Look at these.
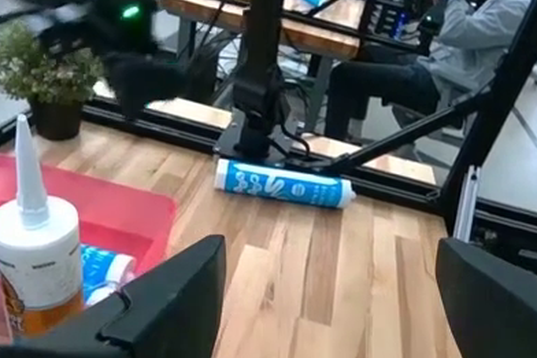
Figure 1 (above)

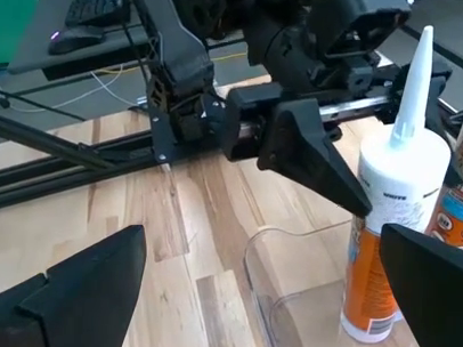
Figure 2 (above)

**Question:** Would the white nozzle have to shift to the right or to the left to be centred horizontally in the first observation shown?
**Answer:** right

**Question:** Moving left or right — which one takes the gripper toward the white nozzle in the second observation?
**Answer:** right

